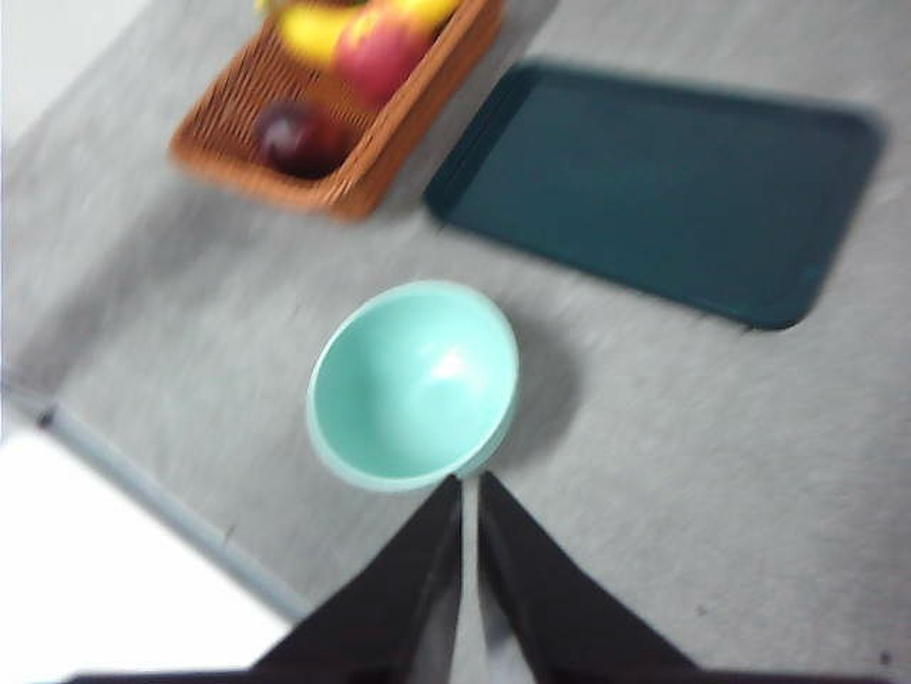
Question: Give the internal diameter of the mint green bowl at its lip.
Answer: 114 mm

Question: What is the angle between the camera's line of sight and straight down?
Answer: 34 degrees

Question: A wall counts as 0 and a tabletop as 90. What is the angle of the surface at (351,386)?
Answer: 24 degrees

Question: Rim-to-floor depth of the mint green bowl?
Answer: 53 mm

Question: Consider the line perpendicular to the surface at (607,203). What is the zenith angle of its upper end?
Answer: 1 degree

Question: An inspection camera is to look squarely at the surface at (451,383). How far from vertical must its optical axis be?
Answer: 7 degrees

